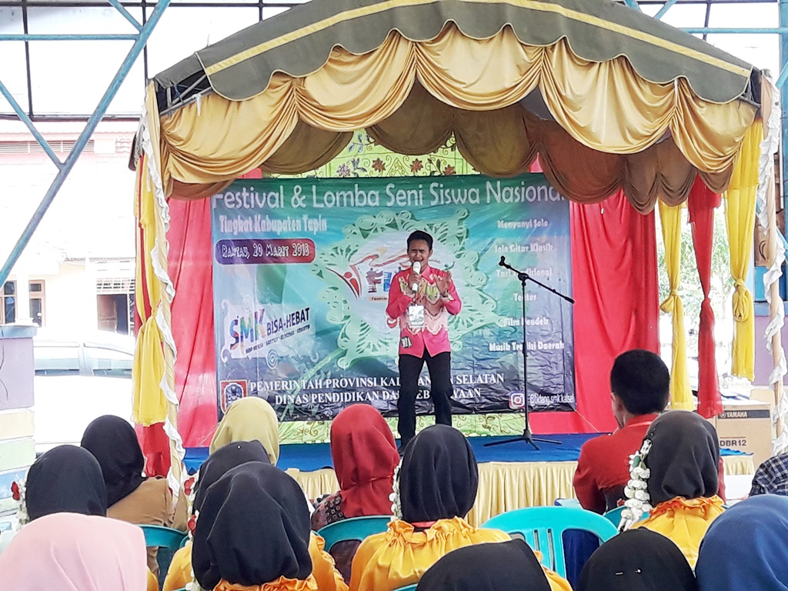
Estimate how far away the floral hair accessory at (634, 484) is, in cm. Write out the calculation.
Endpoints: (644, 438), (630, 528)
True size ~ 25.4 cm
Size in the image = sqrt((644 - 630)**2 + (528 - 438)**2) = 91 px
Focal length ~ 640 px
Depth = focal length * true size / size in the image = 640 * 25.4 / 91 = 178.6 cm
